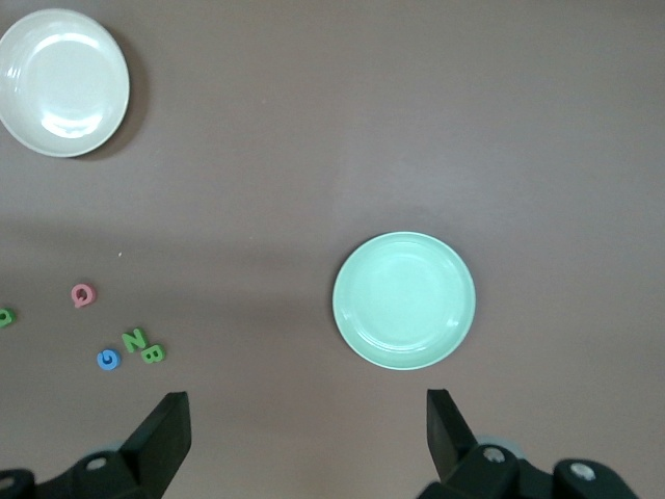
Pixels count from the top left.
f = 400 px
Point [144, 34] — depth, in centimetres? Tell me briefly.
About 56.8 cm from the camera.

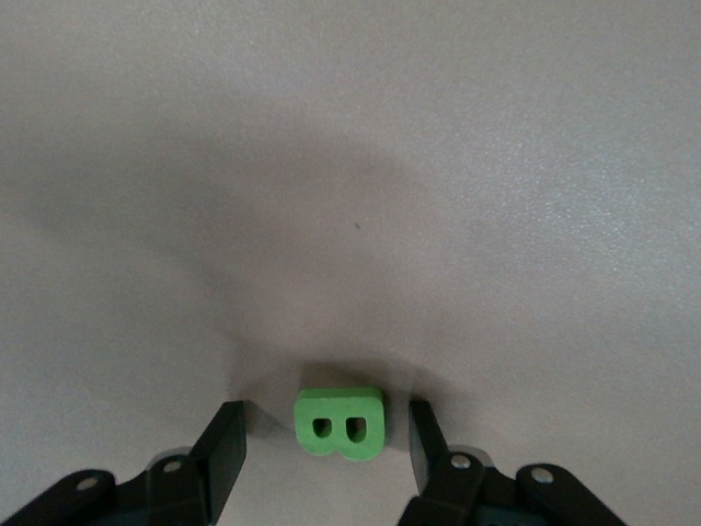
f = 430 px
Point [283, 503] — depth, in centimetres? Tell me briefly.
About 16.1 cm from the camera.

